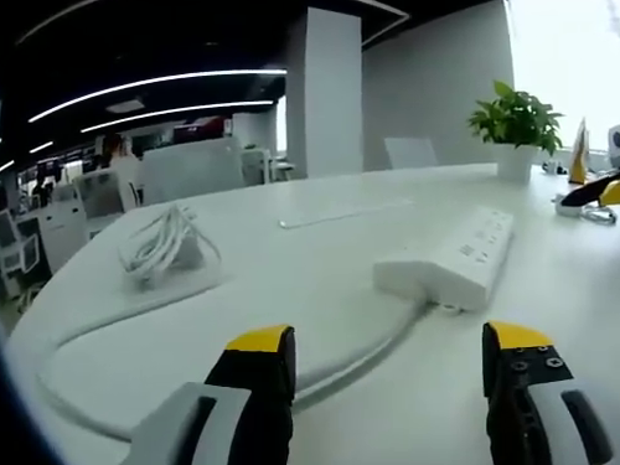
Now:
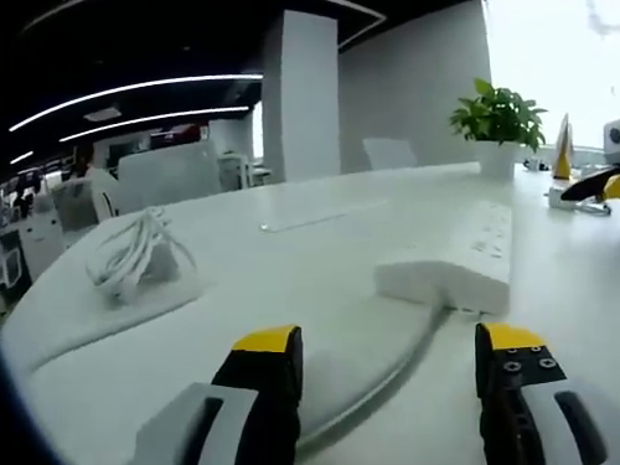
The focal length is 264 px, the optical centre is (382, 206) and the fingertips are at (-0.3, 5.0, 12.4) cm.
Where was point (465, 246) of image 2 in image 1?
[454, 250]
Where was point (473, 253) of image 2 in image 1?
[459, 257]
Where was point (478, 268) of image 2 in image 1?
[460, 271]
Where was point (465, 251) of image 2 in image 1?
[453, 254]
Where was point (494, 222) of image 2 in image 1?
[489, 228]
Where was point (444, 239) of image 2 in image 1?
[436, 243]
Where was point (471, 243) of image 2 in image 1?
[460, 248]
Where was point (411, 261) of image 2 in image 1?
[402, 260]
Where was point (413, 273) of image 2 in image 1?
[403, 272]
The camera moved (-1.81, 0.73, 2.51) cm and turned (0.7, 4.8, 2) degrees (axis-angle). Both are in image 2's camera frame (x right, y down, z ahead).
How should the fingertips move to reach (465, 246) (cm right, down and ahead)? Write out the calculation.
In image 1: (454, 250)
Lens distortion: small
With the camera's turn undone = (454, 250) rotated by (-0.7, -4.8, -2) degrees = (432, 250)
Disparity in x = 432 - 465 = -33 px
Pixels from centre = 432 - 382 = 50 px
Depth = (focal length · move right - pixels from centre · move ahead) / disparity = (264 · (-1.81) - 50 · 2.51) / (-33) = (-477.84 - 125.5) / (-33) = -603.34 / (-33) = 18.3 cm
Right of the camera ≈ 6.0 cm
Down from the camera ≈ 2.9 cm
Offset = (right, down, depth) - fingertips = (6.0, 2.9, 18.3) - (-0.3, 5.0, 12.4) = (6.3, -2.1, 5.9) cm
Between the fingers? no
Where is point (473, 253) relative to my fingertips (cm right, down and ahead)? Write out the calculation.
In image 1: (459, 257)
Lens distortion: small
With the camera's turn undone = (459, 257) rotated by (-0.7, -4.8, -2) degrees = (437, 257)
Disparity in x = 437 - 473 = -36 px
Pixels from centre = 437 - 382 = 55 px
Depth = (focal length · move right - pixels from centre · move ahead) / disparity = (264 · (-1.81) - 55 · 2.51) / (-36) = (-477.84 - 138.05) / (-36) = -615.89 / (-36) = 17.1 cm
Right of the camera ≈ 6.2 cm
Down from the camera ≈ 3.2 cm
Offset = (right, down, depth) - fingertips = (6.2, 3.2, 17.1) - (-0.3, 5.0, 12.4) = (6.5, -1.8, 4.7) cm
Between the fingers? no
